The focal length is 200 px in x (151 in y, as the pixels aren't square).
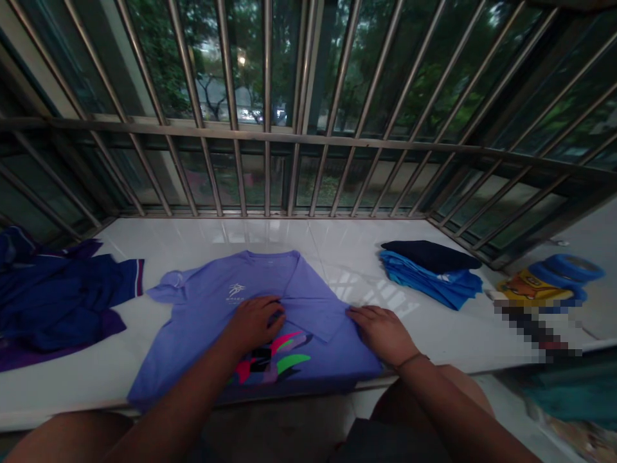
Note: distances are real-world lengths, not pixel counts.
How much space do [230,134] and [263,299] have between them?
2.065 ft

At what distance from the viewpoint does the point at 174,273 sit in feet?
1.830

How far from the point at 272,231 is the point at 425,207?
0.813 m

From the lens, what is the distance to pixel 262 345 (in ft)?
1.431

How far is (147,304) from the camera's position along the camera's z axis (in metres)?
0.486

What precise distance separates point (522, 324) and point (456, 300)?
27.8 centimetres

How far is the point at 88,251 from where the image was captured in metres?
0.610

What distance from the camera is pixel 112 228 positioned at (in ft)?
2.495

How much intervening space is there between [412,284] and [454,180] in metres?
0.697

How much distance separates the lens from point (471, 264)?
2.123 feet

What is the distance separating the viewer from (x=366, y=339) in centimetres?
45.4

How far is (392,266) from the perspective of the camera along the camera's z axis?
67.6 cm

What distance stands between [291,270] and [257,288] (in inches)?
4.83

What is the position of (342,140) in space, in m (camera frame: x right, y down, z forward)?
(0.113, -0.399, 0.652)

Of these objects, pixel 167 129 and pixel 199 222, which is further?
pixel 199 222

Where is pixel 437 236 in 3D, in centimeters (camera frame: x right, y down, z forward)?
(59.6, 3.1, 95.9)

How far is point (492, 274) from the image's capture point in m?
0.753

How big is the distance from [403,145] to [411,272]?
0.566 metres

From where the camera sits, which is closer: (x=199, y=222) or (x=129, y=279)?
(x=129, y=279)

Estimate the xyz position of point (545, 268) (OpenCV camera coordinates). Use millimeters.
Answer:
(638, 132, 577)
